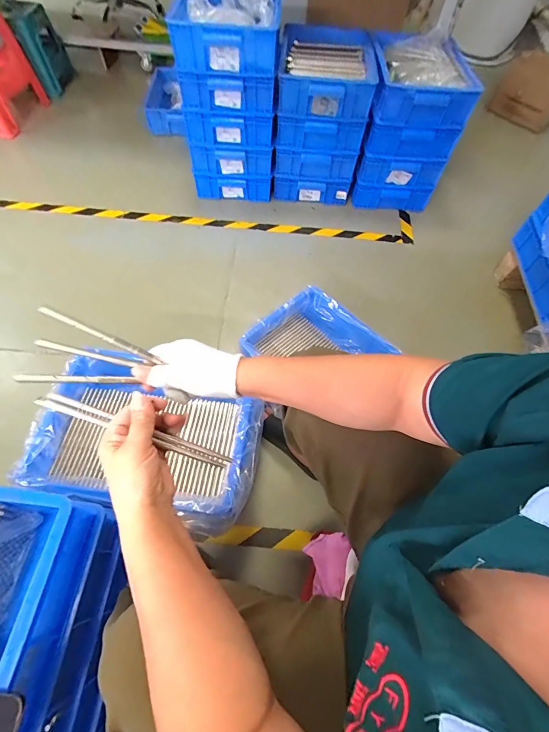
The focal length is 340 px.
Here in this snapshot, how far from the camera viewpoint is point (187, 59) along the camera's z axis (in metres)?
0.926

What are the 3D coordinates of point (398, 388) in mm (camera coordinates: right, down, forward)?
(147, 26, 401)

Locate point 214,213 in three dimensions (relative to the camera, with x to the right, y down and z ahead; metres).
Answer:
(-0.241, -0.607, 1.351)

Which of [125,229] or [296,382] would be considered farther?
[125,229]

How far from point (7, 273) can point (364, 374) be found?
1.244 metres

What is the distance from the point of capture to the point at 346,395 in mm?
404

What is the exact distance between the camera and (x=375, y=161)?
1.172 m

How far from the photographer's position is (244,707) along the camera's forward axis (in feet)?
0.863

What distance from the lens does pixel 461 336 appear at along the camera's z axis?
1423 mm

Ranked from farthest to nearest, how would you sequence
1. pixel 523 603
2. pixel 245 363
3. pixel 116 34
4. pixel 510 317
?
pixel 116 34
pixel 510 317
pixel 245 363
pixel 523 603

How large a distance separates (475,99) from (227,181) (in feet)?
2.696

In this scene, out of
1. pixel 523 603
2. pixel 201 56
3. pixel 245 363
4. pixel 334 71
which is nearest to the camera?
pixel 523 603

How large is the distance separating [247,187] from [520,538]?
4.368 ft

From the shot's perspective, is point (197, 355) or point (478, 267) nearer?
point (197, 355)

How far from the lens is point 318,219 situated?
129.9 centimetres

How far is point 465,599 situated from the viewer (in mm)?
229

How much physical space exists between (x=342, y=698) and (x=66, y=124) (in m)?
2.383

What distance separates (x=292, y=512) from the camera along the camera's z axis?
32.60 inches

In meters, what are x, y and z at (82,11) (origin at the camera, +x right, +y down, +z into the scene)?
(-0.994, -1.834, 1.752)

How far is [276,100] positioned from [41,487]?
3.894ft

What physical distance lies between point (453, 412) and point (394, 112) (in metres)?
1.071

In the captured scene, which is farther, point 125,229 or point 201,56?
point 125,229

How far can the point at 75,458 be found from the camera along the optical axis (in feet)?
2.279
